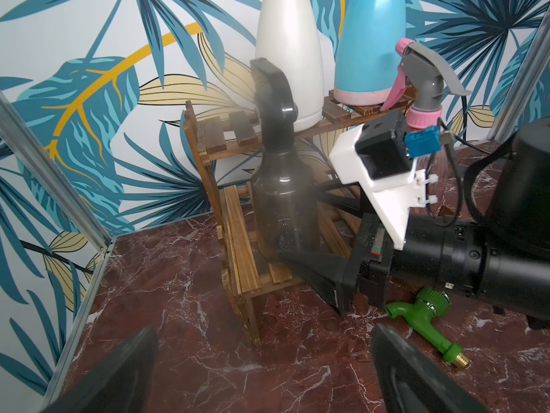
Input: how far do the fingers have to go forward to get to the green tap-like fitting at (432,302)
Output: ~0.187 m
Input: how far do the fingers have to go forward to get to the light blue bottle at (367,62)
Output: ~0.258 m
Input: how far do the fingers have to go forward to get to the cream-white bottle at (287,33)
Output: ~0.212 m
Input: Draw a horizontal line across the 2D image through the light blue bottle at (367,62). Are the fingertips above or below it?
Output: Below
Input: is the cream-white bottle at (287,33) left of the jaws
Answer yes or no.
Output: No
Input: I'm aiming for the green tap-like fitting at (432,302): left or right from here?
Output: Right
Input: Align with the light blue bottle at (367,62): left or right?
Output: Right
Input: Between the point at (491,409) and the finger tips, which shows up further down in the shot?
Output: The point at (491,409)
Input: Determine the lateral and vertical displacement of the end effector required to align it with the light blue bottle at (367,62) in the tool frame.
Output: Right 0.126 m, up 0.106 m
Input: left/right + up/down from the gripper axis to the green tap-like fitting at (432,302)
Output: Right 0.255 m, down 0.191 m
